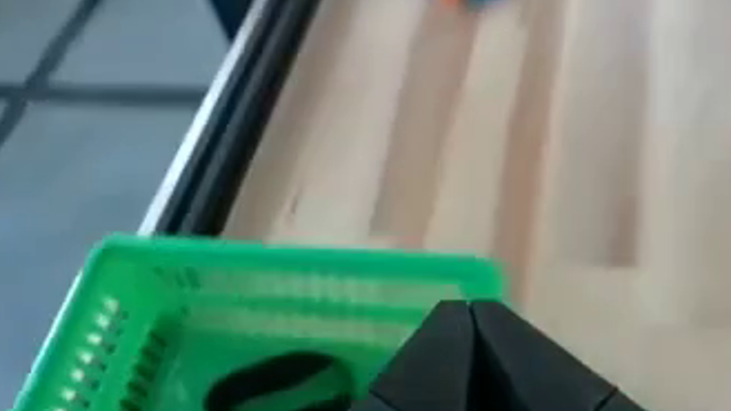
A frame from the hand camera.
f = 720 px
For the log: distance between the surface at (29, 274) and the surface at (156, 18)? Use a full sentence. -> The real-world distance between the surface at (29, 274) and the surface at (156, 18) is approximately 84 cm.
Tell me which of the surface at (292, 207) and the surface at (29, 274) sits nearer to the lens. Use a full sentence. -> Weighing the surface at (292, 207) against the surface at (29, 274) for camera distance, the nearer is the surface at (292, 207).
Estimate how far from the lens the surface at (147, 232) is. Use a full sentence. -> The distance between the lens and the surface at (147, 232) is 32 cm.
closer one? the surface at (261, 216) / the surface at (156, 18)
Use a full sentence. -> The nearer to the camera, of the surface at (261, 216) and the surface at (156, 18), is the surface at (261, 216).
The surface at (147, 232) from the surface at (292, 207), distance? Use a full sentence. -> Taking depth into account, the surface at (147, 232) and the surface at (292, 207) are 6 cm apart.
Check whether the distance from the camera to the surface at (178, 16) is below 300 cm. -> yes
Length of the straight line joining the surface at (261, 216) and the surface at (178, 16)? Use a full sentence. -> The actual distance between the surface at (261, 216) and the surface at (178, 16) is close to 184 cm.
